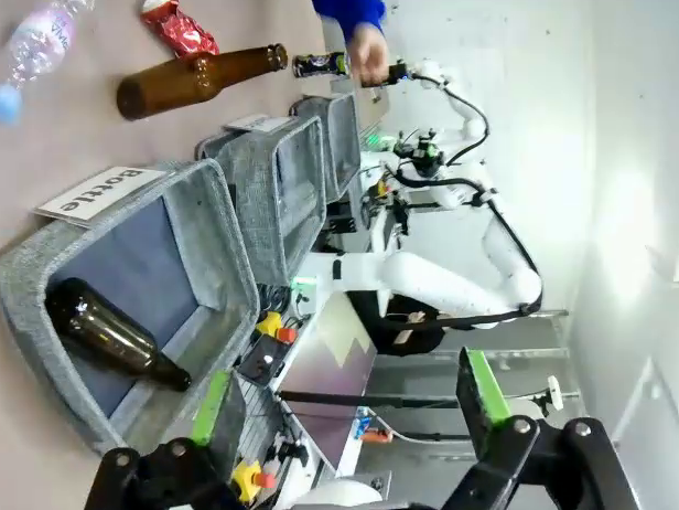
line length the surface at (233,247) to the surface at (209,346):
12.6 centimeters
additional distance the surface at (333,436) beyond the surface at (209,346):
65.7 centimeters
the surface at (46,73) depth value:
26.3 centimeters
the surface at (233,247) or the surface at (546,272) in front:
The surface at (233,247)
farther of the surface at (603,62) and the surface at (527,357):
The surface at (527,357)
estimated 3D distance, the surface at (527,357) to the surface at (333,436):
307.0 centimeters
